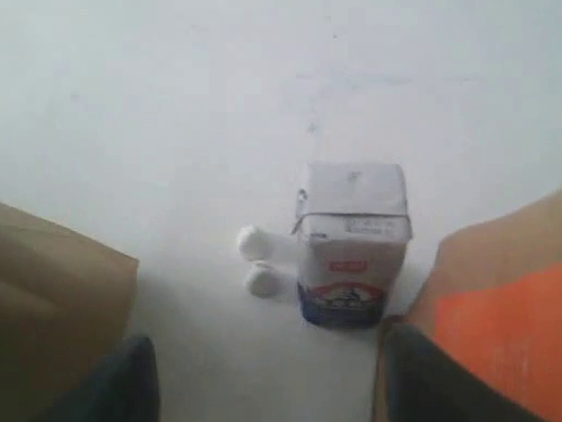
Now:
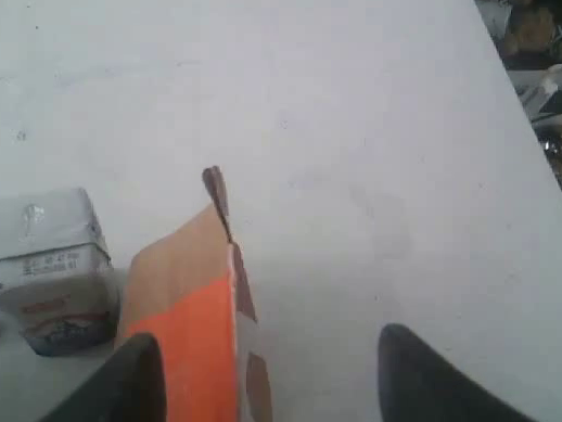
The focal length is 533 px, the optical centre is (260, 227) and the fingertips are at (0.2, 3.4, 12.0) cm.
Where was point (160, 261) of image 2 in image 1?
[481, 243]
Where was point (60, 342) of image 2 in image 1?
[336, 311]
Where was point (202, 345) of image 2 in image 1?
[555, 320]
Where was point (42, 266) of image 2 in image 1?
[361, 227]
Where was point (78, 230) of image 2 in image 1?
[395, 203]
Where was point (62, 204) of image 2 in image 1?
[382, 176]
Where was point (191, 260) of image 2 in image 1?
[531, 242]
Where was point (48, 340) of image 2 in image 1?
[329, 304]
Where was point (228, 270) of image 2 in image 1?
out of view
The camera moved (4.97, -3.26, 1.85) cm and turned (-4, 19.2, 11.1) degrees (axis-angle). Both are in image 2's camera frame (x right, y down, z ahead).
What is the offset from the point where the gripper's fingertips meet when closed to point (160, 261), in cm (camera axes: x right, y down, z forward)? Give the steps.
Match in image 1: (481, 243)
Lens distortion: small
With the camera's turn undone = (481, 243) rotated by (4, -19.2, -11.1) degrees = (288, 183)
Disparity in x = 288 - 160 = 128 px
Pixels from centre = 288 - 260 = 28 px
Depth = (focal length × move right - pixels from centre × move ahead) / disparity = (533 × 4.97 - 28 × 1.85) / 128 = (2649.01 - 51.8) / 128 = 2597.21 / 128 = 20.3 cm
Right of the camera = (x - centre x) × depth / focal length = (160 - 260) × 20.3 / 533 = -3.8 cm
Down from the camera = (y - centre y) × depth / focal length = (261 - 227) × 20.3 / 533 = 1.3 cm
From the fingertips = (right, down, depth) - fingertips = (-3.8, 1.3, 20.3) - (0.2, 3.4, 12.0) = (-4.0, -2.1, 8.3) cm
Would the fingertips close on that exact spot? no
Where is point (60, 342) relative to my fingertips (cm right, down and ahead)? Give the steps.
Match in image 1: (336, 311)
Lens distortion: small
With the camera's turn undone = (336, 311) rotated by (4, -19.2, -11.1) degrees = (168, 275)
Disparity in x = 168 - 60 = 108 px
Pixels from centre = 168 - 260 = -92 px
Depth = (focal length × move right - pixels from centre × move ahead) / disparity = (533 × 4.97 - (-92) × 1.85) / 108 = (2649.01 - (-170.2)) / 108 = 2819.21 / 108 = 26.1 cm
Right of the camera = (x - centre x) × depth / focal length = (60 - 260) × 26.1 / 533 = -9.8 cm
Down from the camera = (y - centre y) × depth / focal length = (342 - 227) × 26.1 / 533 = 5.6 cm
From the fingertips = (right, down, depth) - fingertips = (-9.8, 5.6, 26.1) - (0.2, 3.4, 12.0) = (-10.0, 2.2, 14.1) cm
Would the fingertips close on that exact spot? no
